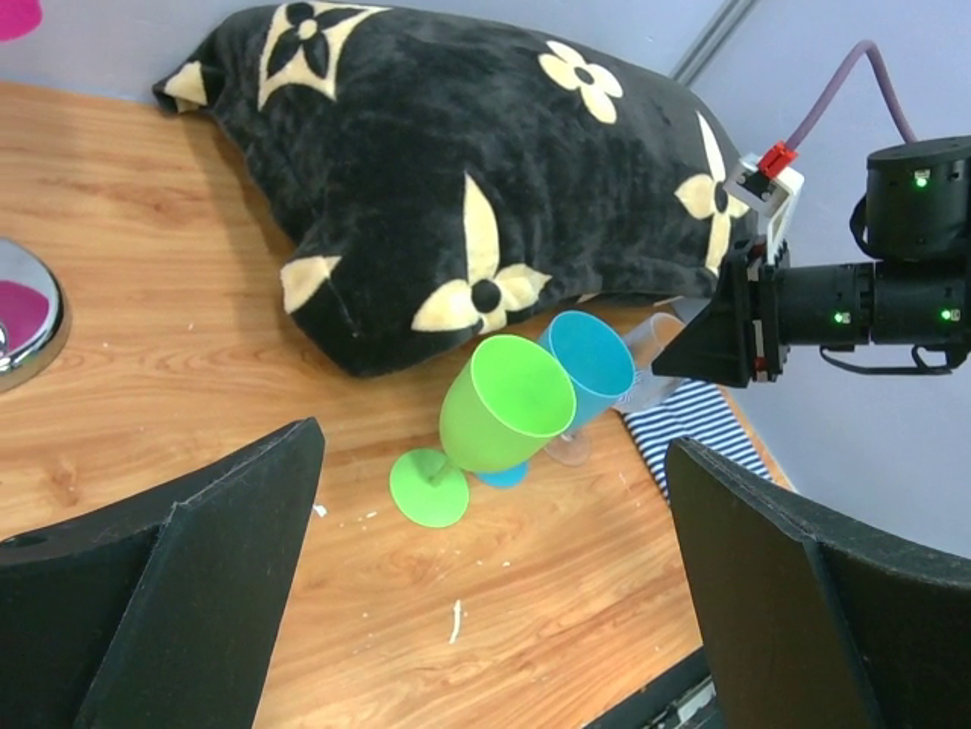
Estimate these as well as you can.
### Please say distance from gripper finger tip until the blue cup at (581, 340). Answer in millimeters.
367 millimeters

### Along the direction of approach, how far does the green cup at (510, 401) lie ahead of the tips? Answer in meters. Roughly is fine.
0.19 meters

